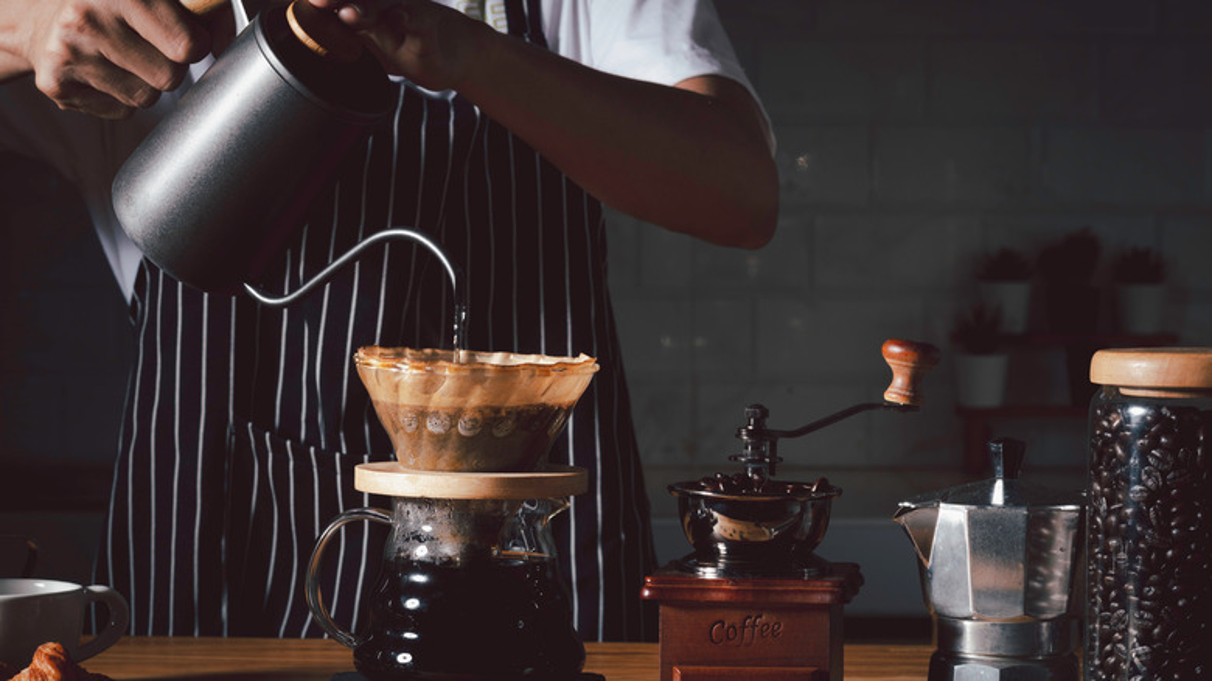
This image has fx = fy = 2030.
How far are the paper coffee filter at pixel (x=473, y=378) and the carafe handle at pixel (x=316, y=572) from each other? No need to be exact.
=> Measured point to point, the paper coffee filter at pixel (x=473, y=378) and the carafe handle at pixel (x=316, y=572) are 15cm apart.
